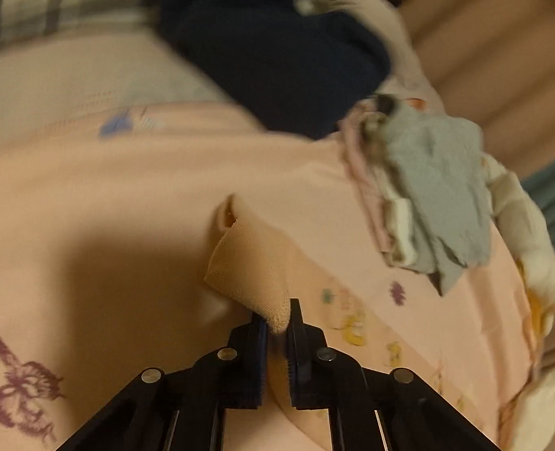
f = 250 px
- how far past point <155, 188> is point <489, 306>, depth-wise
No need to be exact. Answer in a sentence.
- The camera's distance to point <489, 306> is greater than its distance to point <155, 188> by 8 inches.
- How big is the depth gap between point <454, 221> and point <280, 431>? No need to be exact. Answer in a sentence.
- The front-to-back separation from point <280, 431> back to point <454, 221> is 6 inches.
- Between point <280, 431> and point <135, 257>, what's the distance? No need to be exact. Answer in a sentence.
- Taking depth into account, point <280, 431> and point <135, 257> are 5 inches apart.
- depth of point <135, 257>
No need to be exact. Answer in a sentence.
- From the look of it, point <135, 257> is 4 inches from the camera.
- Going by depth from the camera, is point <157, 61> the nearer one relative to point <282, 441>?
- No
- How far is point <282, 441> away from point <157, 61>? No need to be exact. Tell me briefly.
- Going straight from point <282, 441> to point <157, 61> covers 13 inches.
